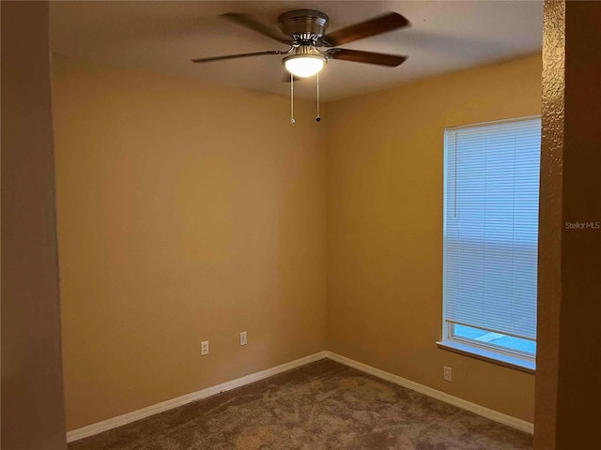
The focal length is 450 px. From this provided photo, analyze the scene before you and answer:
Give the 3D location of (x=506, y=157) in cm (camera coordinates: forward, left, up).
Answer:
(310, -141, 47)

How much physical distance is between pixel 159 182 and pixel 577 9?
3088 mm

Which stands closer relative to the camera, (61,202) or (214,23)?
(214,23)

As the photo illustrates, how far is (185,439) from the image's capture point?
9.75 feet

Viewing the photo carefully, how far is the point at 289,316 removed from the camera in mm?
4188

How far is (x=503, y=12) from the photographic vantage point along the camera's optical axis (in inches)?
85.1

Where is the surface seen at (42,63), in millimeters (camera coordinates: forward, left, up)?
(468, 266, 167)

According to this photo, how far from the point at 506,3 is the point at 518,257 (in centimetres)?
168

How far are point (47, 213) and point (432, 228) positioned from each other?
331 centimetres

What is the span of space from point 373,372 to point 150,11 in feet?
10.8

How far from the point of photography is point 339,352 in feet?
14.4

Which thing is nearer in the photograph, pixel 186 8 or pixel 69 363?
pixel 186 8

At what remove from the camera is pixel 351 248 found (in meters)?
4.19

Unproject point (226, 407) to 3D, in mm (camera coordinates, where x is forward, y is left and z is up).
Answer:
(3424, 557, -1380)

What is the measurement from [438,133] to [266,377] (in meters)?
2.50

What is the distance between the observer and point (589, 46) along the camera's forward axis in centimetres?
52

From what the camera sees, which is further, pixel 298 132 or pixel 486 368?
pixel 298 132

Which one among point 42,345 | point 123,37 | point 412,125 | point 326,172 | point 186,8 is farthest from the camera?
point 326,172

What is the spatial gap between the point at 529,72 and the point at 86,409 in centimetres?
364

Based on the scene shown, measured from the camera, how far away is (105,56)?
2.86m

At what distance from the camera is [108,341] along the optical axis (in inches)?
123

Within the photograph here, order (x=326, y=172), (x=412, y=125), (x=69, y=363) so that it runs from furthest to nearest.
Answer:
(x=326, y=172)
(x=412, y=125)
(x=69, y=363)

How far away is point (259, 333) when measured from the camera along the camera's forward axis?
3.97 m
